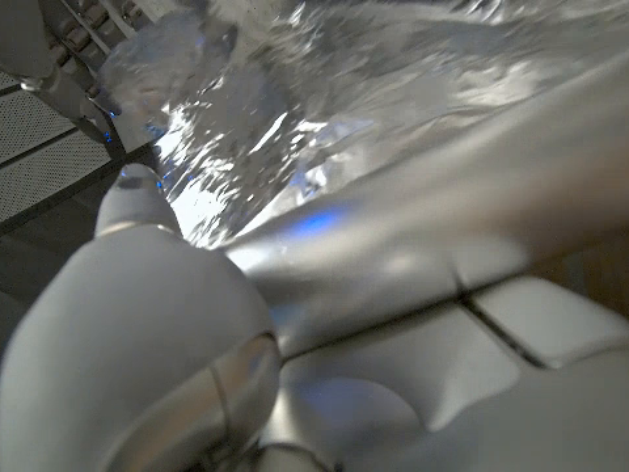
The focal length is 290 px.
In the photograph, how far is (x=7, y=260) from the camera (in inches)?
21.08

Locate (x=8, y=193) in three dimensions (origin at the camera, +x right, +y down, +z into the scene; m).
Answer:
(-1.089, -0.138, 1.088)

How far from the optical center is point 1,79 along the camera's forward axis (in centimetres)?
102.9

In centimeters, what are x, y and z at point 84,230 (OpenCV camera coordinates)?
(-45.9, -1.0, 60.3)

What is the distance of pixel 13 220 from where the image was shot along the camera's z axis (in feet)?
1.963

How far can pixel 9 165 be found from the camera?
1.092 meters

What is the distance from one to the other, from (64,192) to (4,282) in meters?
0.234

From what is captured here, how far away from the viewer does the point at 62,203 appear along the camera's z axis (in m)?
0.646

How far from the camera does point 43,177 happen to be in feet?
3.856

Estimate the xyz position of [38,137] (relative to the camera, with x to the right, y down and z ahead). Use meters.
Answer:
(-1.037, -0.341, 1.151)

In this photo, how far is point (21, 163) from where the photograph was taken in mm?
1117

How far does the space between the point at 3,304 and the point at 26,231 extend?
165 mm

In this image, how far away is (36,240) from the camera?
22.54 inches

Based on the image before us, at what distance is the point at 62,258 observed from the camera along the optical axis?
54.8cm
